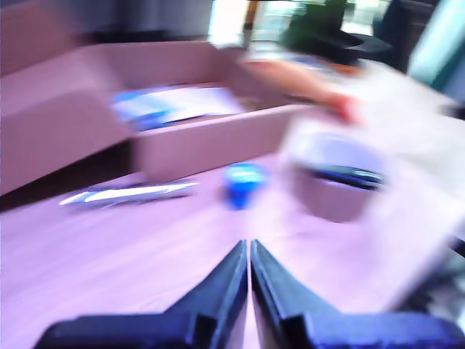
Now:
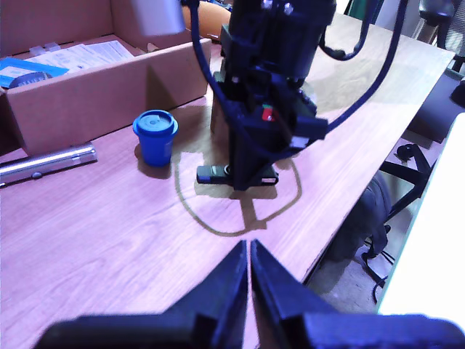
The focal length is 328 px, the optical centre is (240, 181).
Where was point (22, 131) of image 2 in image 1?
[144, 164]
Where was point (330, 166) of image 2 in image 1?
[397, 240]
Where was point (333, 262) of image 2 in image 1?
hidden
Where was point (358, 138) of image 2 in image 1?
[428, 216]
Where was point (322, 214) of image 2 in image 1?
[385, 286]
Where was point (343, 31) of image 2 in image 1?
[422, 104]
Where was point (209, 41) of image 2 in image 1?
[302, 106]
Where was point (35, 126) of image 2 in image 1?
[154, 161]
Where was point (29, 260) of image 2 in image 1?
[133, 273]
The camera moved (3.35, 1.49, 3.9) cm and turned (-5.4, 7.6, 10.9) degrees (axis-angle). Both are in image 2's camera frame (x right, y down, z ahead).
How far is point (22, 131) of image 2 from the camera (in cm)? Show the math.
Match in image 1: (144, 164)
Lens distortion: small
With the camera's turn undone = (144, 164) rotated by (5.4, -7.6, -10.9) degrees = (89, 155)
Parallax in x = 89 - 22 = 67 px
Pixels from centre = 89 - 240 = -151 px
Depth = (focal length * move right - pixels from centre * move ahead) / parallax = (328 * 3.35 - (-151) * 3.9) / 67 = (1098.8 - (-588.9)) / 67 = 1687.7 / 67 = 25.2 cm
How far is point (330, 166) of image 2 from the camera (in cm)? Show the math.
Match in image 1: (397, 240)
Lens distortion: small
With the camera's turn undone = (397, 240) rotated by (5.4, -7.6, -10.9) degrees = (350, 182)
Parallax in x = 350 - 330 = 20 px
Pixels from centre = 350 - 240 = 110 px
Depth = (focal length * move right - pixels from centre * move ahead) / parallax = (328 * 3.35 - 110 * 3.9) / 20 = (1098.8 - 429) / 20 = 669.8 / 20 = 33.5 cm
